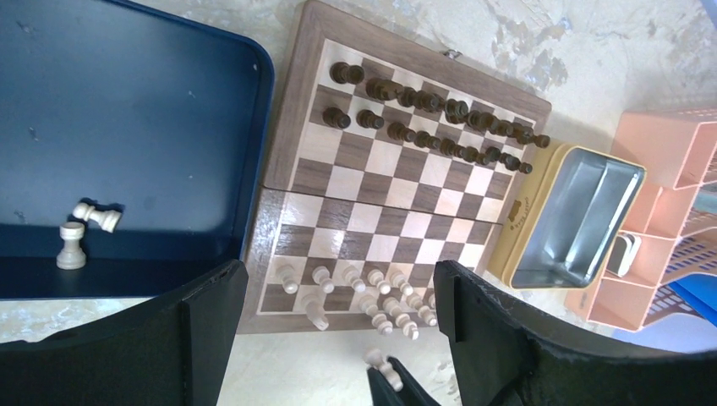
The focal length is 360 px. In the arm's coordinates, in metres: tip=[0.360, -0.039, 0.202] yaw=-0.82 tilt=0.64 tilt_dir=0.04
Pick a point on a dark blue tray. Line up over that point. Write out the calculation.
Dark blue tray: at (135, 88)
Spot straight below the gripper: (261, 171)
Offset right in the picture ≈ -0.076 m
Offset up in the picture ≈ 0.063 m
Picture right, in the arm's axes = (cos(yaw), sin(yaw)) = (cos(-0.82), sin(-0.82)) = (0.682, -0.731)
Picture up, in the arm's axes = (-sin(yaw), cos(yaw)) = (0.731, 0.682)
Move = offset right × picture right + offset up × picture up = -0.076 × (0.682, -0.731) + 0.063 × (0.731, 0.682) = (-0.006, 0.099) m
Target = tip + move = (0.360, -0.039) + (-0.006, 0.099) = (0.354, 0.060) m
Length of the move = √((-0.006)² + 0.099²) = 0.099 m
Lined up already (within 0.02 m)? 0.099 ≥ 0.02, so no
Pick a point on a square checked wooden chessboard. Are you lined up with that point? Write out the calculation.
Square checked wooden chessboard: at (372, 203)
Spot straight below the gripper: (261, 171)
Offset right in the picture ≈ 0.097 m
Offset up in the picture ≈ -0.041 m
Picture right, in the arm's axes = (cos(yaw), sin(yaw)) = (cos(-0.82), sin(-0.82)) = (0.682, -0.731)
Picture up, in the arm's axes = (-sin(yaw), cos(yaw)) = (0.731, 0.682)
Move = offset right × picture right + offset up × picture up = 0.097 × (0.682, -0.731) + (-0.041) × (0.731, 0.682) = (0.036, -0.099) m
Target = tip + move = (0.360, -0.039) + (0.036, -0.099) = (0.396, -0.138) m
Length of the move = √(0.036² + (-0.099)²) = 0.105 m
Lined up (within 0.02 m)? 0.105 ≥ 0.02, so no
